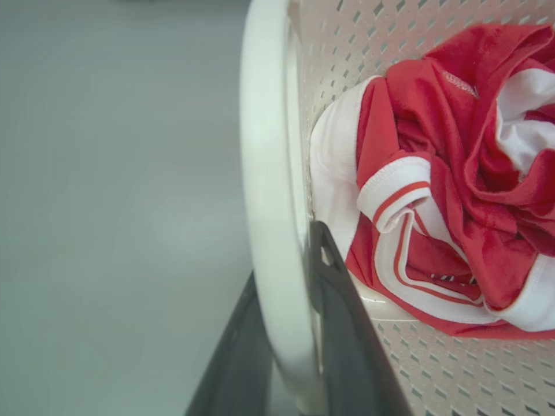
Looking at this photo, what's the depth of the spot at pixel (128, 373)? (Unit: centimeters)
The depth is 25.2 cm.

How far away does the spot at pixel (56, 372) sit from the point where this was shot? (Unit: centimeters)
Somewhere near 25.1 cm.

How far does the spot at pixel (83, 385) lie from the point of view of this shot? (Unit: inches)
About 9.8 in from the camera.

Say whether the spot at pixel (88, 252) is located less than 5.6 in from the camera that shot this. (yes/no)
No

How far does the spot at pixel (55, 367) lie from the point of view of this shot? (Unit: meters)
It's roughly 0.251 m from the lens.

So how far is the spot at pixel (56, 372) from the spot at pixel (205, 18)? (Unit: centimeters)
Close to 35.2 cm.

